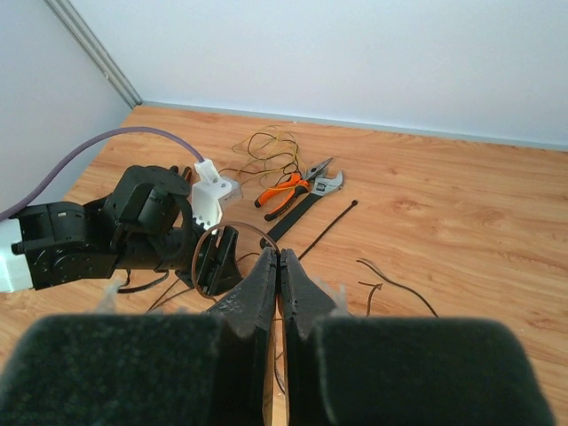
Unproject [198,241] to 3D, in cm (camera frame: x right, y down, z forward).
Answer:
(-9.8, 3.7, 40.9)

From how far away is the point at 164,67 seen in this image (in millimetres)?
800

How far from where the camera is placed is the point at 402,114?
2.057 ft

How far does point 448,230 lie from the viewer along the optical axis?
510mm

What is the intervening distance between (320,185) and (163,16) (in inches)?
17.93

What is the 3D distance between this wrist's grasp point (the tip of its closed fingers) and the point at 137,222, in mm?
226

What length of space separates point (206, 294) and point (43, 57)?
67.8 cm

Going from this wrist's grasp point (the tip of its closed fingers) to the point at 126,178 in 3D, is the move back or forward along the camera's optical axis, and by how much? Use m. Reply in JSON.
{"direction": "forward", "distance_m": 0.185}

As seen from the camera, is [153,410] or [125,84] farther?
[125,84]

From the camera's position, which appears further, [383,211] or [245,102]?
[245,102]

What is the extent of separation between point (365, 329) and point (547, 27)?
22.08 inches

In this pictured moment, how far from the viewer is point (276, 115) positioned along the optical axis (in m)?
0.755

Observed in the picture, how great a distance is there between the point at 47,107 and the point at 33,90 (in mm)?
43

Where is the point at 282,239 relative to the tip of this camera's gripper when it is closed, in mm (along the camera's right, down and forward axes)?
(8, 28, 432)

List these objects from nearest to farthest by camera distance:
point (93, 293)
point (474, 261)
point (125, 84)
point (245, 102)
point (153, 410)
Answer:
point (153, 410), point (474, 261), point (93, 293), point (245, 102), point (125, 84)

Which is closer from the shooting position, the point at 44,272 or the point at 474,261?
the point at 44,272

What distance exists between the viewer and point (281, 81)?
0.683 meters

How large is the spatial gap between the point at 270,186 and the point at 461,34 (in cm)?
37.8

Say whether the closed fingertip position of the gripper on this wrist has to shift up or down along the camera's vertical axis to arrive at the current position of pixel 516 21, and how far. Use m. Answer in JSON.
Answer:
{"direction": "up", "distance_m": 0.259}

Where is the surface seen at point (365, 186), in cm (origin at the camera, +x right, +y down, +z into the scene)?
(14.4, -4.1, 59.3)

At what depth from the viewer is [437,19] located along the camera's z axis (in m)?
0.467

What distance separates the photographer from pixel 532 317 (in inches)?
16.60

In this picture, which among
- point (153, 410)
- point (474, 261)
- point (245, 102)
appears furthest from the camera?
point (245, 102)

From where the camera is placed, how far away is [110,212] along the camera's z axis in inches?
12.92

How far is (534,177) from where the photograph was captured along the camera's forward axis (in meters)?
0.517

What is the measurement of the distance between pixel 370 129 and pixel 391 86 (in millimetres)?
93

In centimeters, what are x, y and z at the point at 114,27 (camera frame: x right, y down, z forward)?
(-37.1, -40.7, 75.7)
